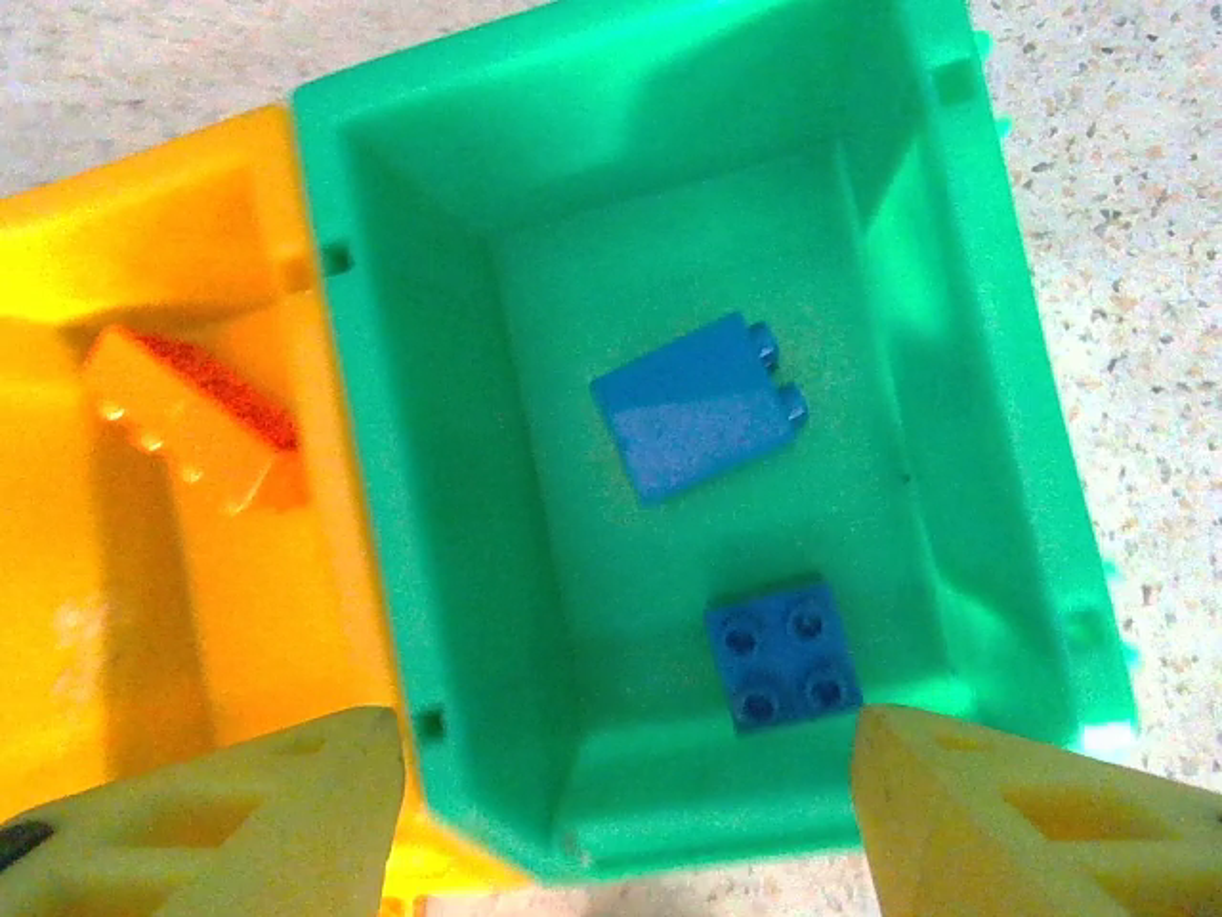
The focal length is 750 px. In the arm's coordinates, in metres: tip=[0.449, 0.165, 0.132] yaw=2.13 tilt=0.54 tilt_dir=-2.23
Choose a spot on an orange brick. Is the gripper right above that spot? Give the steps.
Orange brick: at (191, 411)
Spot straight below the gripper: (700, 622)
Gap right in the image ≈ -0.133 m
Gap up in the image ≈ 0.055 m
Image right, in the arm's axes = (cos(yaw), sin(yaw)) = (cos(2.13), sin(2.13)) = (-0.531, 0.848)
Image up, in the arm's axes = (-sin(yaw), cos(yaw)) = (-0.848, -0.531)
Move = gap right · image right + gap up · image up = -0.133 · (-0.531, 0.848) + 0.055 · (-0.848, -0.531) = (0.024, -0.142) m
New position = tip + move = (0.449, 0.165) + (0.024, -0.142) = (0.473, 0.023) m
Length of the move = √(0.024² + (-0.142)²) = 0.144 m
Lined up (within 0.02 m)? 0.144 ≥ 0.02, so no
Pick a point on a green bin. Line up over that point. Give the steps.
Green bin: at (440, 478)
Spot straight below the gripper: (700, 622)
Gap right in the image ≈ -0.047 m
Gap up in the image ≈ 0.035 m
Image right, in the arm's axes = (cos(yaw), sin(yaw)) = (cos(2.13), sin(2.13)) = (-0.531, 0.848)
Image up, in the arm's axes = (-sin(yaw), cos(yaw)) = (-0.848, -0.531)
Move = gap right · image right + gap up · image up = -0.047 · (-0.531, 0.848) + 0.035 · (-0.848, -0.531) = (-0.005, -0.058) m
New position = tip + move = (0.449, 0.165) + (-0.005, -0.058) = (0.444, 0.107) m
Length of the move = √((-0.005)² + (-0.058)²) = 0.058 m
Lined up to begin with (within 0.02 m)? 0.058 ≥ 0.02, so no
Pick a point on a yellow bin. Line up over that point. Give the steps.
Yellow bin: at (115, 633)
Spot straight below the gripper: (700, 622)
Gap right in the image ≈ -0.161 m
Gap up in the image ≈ -0.005 m
Image right, in the arm's axes = (cos(yaw), sin(yaw)) = (cos(2.13), sin(2.13)) = (-0.531, 0.848)
Image up, in the arm's axes = (-sin(yaw), cos(yaw)) = (-0.848, -0.531)
Move = gap right · image right + gap up · image up = -0.161 · (-0.531, 0.848) + (-0.005) · (-0.848, -0.531) = (0.090, -0.134) m
New position = tip + move = (0.449, 0.165) + (0.090, -0.134) = (0.539, 0.031) m
Length of the move = √(0.090² + (-0.134)²) = 0.161 m
Lined up to begin with (within 0.02 m)? 0.161 ≥ 0.02, so no
